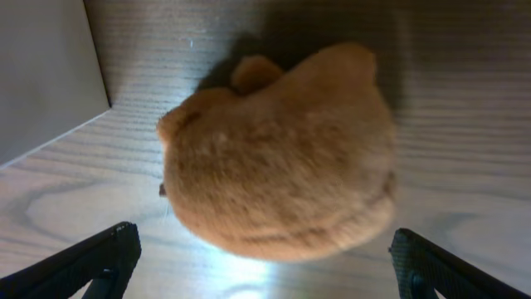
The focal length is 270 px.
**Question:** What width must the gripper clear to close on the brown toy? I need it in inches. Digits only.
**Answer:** 3.6

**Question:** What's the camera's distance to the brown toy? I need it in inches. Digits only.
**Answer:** 3.6

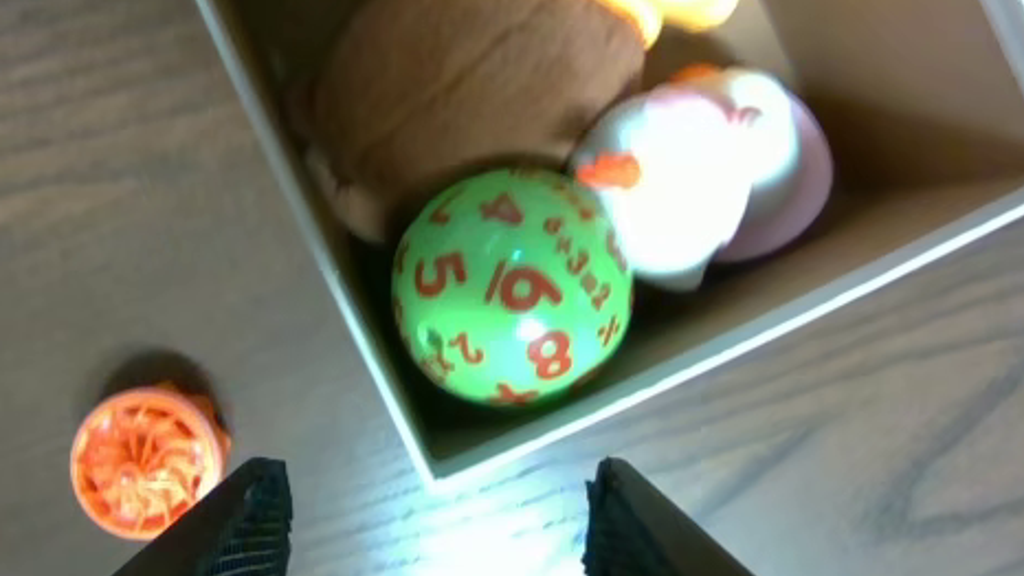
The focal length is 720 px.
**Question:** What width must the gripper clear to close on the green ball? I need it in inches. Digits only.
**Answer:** 2.4

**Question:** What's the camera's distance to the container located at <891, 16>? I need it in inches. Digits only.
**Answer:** 8.4

